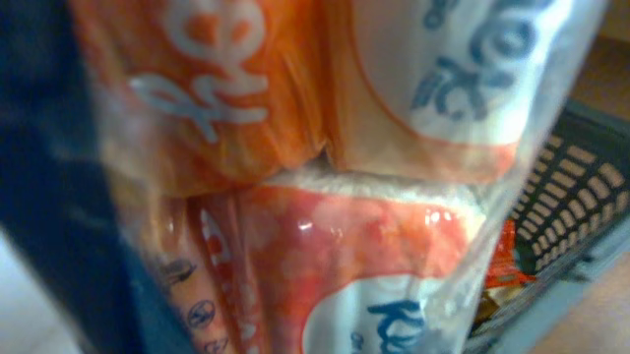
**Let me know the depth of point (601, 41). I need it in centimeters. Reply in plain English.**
In camera coordinates, point (601, 41) has a depth of 76.4 cm.

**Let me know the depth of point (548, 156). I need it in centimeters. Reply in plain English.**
In camera coordinates, point (548, 156) has a depth of 38.5 cm.

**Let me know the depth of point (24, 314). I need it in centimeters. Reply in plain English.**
In camera coordinates, point (24, 314) has a depth of 45.1 cm.

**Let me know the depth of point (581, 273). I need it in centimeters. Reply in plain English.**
In camera coordinates, point (581, 273) has a depth of 25.1 cm.

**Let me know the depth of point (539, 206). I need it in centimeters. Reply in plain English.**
In camera coordinates, point (539, 206) has a depth of 42.9 cm.

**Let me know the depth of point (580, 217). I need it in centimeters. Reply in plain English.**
In camera coordinates, point (580, 217) has a depth of 37.6 cm.

